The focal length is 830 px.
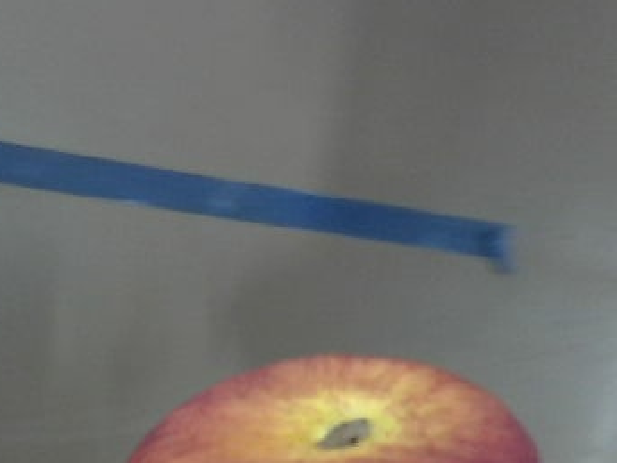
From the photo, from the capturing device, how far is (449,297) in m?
0.235

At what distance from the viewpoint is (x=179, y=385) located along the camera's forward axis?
0.219m

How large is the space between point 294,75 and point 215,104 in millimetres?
21

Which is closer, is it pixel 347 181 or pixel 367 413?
pixel 367 413

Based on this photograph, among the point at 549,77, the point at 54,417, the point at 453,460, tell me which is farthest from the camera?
the point at 549,77

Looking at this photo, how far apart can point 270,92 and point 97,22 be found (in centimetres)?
4.5

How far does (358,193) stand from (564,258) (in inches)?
2.57

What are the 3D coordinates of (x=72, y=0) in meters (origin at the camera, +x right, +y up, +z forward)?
(-0.056, 0.055, 0.199)

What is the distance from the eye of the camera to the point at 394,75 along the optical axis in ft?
0.728

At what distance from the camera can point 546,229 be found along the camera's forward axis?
0.240m

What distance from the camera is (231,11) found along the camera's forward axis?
209 millimetres

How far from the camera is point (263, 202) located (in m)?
0.218

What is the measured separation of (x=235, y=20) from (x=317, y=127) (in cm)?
3.4

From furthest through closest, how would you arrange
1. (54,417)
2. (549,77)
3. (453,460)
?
(549,77) > (54,417) > (453,460)

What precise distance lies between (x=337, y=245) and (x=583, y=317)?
8.0cm

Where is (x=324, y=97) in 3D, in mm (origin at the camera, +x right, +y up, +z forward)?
(4, 34, 218)

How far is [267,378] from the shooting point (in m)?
0.160

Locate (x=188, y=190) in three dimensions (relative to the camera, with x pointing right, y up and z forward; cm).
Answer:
(-3.1, 1.0, 21.2)

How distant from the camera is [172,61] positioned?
20.7cm

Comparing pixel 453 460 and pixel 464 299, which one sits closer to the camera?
pixel 453 460

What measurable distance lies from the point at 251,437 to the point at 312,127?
0.099 metres

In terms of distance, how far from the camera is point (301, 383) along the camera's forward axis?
0.513 feet
